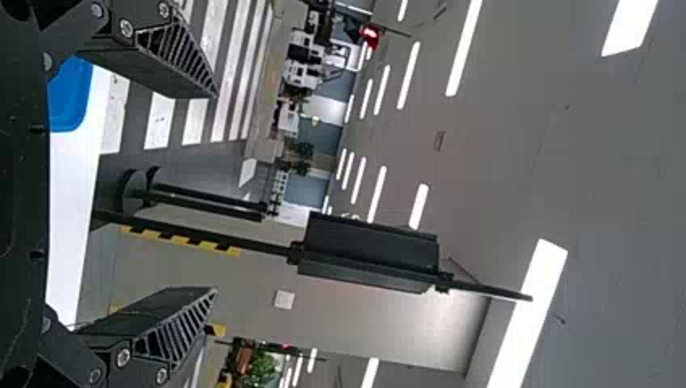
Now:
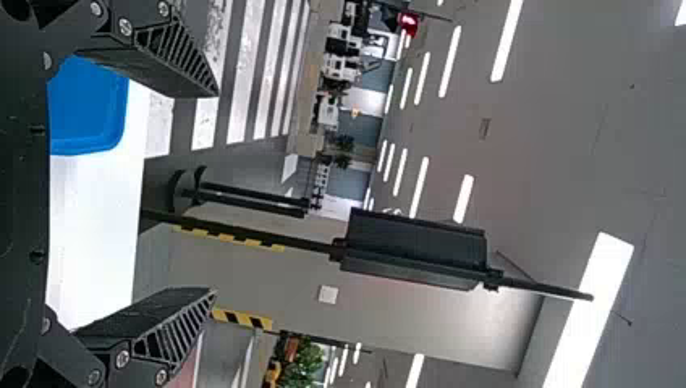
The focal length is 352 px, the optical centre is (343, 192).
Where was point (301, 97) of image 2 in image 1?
[262, 102]
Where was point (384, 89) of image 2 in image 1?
[345, 99]
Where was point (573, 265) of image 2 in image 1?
[516, 267]
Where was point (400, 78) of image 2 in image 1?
[360, 88]
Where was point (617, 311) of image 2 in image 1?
[553, 310]
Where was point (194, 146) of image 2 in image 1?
[147, 145]
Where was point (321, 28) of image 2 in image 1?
[283, 34]
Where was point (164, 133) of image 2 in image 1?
[114, 130]
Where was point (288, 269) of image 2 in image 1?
[244, 273]
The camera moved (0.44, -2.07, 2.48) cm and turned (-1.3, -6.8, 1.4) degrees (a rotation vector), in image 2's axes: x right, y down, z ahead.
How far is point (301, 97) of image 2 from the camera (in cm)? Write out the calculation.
Match in image 1: (262, 102)
Lens distortion: small
Corrected for the turn = (262, 102) rotated by (1.3, 6.8, -1.4) degrees = (302, 97)
Disparity in x = 302 - 301 = 1 px, too small to triangulate
Estimated depth ~ 660.8 cm
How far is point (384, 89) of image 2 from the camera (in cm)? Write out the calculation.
Match in image 1: (345, 99)
Lens distortion: small
Corrected for the turn = (345, 99) rotated by (1.3, 6.8, -1.4) degrees = (385, 89)
Disparity in x = 385 - 384 = 1 px, too small to triangulate
Estimated depth ~ 943.3 cm
